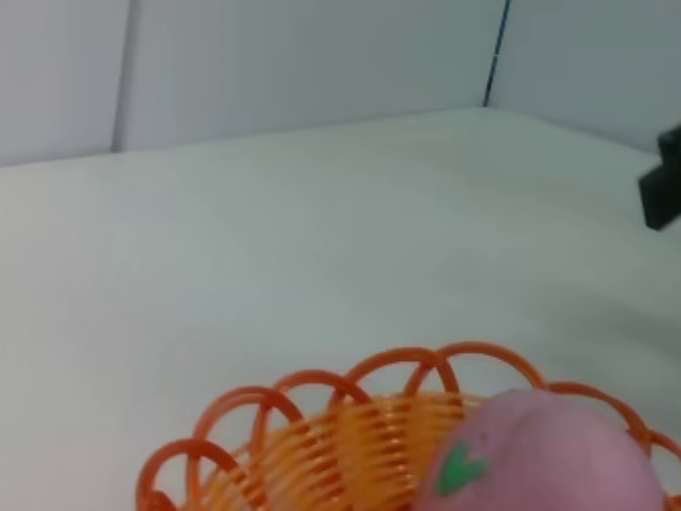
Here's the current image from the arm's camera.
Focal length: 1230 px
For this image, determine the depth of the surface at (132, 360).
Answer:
0.405 meters
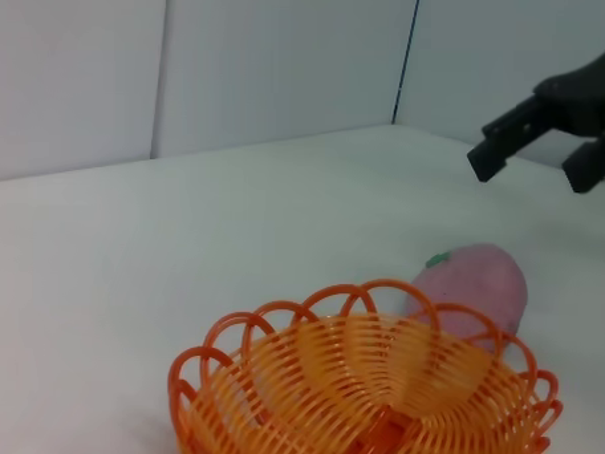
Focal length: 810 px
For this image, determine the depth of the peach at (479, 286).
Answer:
0.384 meters
